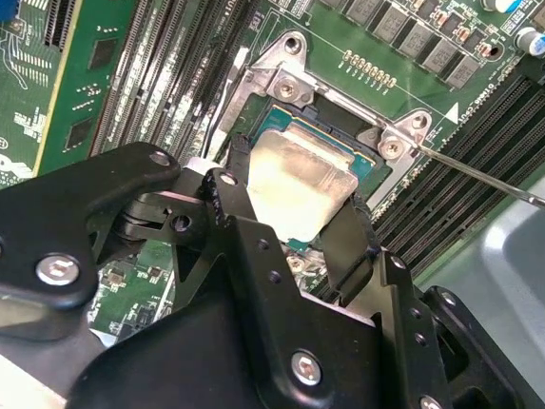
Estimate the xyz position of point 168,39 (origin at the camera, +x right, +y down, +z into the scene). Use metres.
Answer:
(-0.034, -0.055, 0.124)

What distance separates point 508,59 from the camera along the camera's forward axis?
13.0 cm

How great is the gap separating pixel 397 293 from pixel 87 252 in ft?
0.246

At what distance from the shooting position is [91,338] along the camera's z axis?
63mm

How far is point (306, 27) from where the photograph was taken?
0.123 meters

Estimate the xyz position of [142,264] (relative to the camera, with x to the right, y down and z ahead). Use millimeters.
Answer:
(-65, 30, 186)

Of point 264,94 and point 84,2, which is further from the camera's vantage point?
point 264,94

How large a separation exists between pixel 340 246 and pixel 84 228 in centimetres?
9.4

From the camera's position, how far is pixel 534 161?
0.151m

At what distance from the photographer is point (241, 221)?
9.0 centimetres

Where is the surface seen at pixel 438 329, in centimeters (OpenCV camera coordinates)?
(4.7, 3.5, 10.6)

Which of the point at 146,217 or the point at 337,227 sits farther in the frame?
the point at 337,227

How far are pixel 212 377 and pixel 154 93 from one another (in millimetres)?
106

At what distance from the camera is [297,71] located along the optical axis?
0.128 metres

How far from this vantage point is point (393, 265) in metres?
0.116

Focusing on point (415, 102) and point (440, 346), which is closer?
point (440, 346)

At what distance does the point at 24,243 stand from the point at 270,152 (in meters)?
0.090

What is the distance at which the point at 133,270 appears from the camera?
189 millimetres

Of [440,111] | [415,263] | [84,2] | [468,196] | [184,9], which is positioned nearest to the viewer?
[84,2]

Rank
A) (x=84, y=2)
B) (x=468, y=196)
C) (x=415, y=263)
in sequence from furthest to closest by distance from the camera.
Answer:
(x=415, y=263) → (x=468, y=196) → (x=84, y=2)

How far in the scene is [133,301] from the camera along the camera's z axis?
0.664ft

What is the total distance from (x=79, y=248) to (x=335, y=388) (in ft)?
0.163

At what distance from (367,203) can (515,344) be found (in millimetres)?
77
